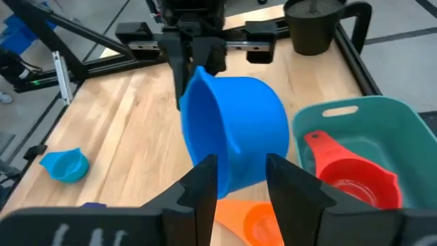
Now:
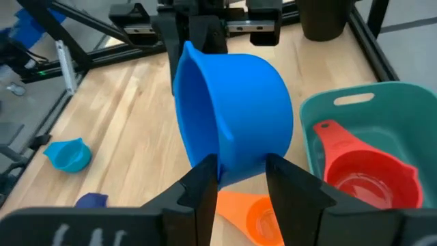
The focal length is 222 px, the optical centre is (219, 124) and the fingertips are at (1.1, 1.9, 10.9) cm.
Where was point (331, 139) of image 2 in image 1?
[321, 148]
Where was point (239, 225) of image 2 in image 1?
[236, 231]
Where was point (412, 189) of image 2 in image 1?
[393, 194]
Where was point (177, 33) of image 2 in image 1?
[181, 51]
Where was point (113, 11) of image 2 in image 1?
[119, 29]
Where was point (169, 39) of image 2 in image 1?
[174, 56]
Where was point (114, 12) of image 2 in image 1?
[120, 30]
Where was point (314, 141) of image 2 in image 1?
[305, 150]
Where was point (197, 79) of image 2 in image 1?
[205, 98]
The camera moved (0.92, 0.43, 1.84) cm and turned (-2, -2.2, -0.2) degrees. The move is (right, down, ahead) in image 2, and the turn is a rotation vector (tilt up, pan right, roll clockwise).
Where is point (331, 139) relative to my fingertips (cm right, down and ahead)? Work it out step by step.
Same point in image 1: (321, 148)
Lens distortion: small
With the camera's turn undone = (321, 148) rotated by (2, 2.2, 0.2) degrees = (331, 141)
Parallax in y = 141 - 139 = 2 px, too small to triangulate
Depth by eye ≈ 27.3 cm
Right of the camera = (x - centre x) * depth / focal length = (331 - 219) * 27.3 / 222 = 13.8 cm
Down from the camera = (y - centre y) * depth / focal length = (139 - 124) * 27.3 / 222 = 1.8 cm
Offset = (right, down, depth) - fingertips = (13.8, 1.8, 27.3) - (1.1, 1.9, 10.9) = (12.7, -0.1, 16.4) cm
Is that point where the fingertips would close? no
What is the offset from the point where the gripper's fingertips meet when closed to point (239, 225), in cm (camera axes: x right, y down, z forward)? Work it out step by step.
Same point in image 1: (236, 231)
Lens distortion: small
With the camera's turn undone = (236, 231) rotated by (2, 2.2, 0.2) degrees = (244, 222)
Parallax in x = 244 - 239 = 5 px, too small to triangulate
Depth by eye ≈ 26.9 cm
Right of the camera = (x - centre x) * depth / focal length = (239 - 219) * 26.9 / 222 = 2.4 cm
Down from the camera = (y - centre y) * depth / focal length = (225 - 124) * 26.9 / 222 = 12.2 cm
Offset = (right, down, depth) - fingertips = (2.4, 12.2, 26.9) - (1.1, 1.9, 10.9) = (1.3, 10.3, 16.0) cm
Is that point where the fingertips would close? no
